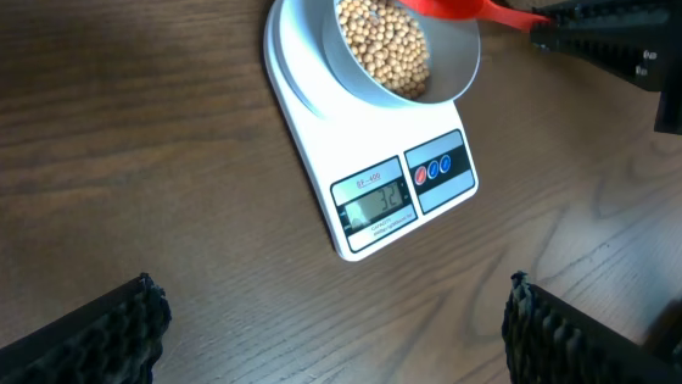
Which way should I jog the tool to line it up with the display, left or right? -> right
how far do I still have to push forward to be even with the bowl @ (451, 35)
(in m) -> 0.249
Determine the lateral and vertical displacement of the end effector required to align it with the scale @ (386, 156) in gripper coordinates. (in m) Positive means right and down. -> (0.038, 0.060)
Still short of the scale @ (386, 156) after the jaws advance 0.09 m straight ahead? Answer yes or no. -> yes
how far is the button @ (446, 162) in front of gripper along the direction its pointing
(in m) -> 0.239
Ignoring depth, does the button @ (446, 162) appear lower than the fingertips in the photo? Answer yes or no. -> no
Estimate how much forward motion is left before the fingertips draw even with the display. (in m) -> 0.194
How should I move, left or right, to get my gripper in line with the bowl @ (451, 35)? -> right
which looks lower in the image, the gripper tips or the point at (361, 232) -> the gripper tips
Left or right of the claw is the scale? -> right
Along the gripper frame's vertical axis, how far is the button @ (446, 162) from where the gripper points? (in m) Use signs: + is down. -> 0.078
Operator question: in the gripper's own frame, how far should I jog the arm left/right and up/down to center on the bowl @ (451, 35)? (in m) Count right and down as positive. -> (0.087, -0.027)
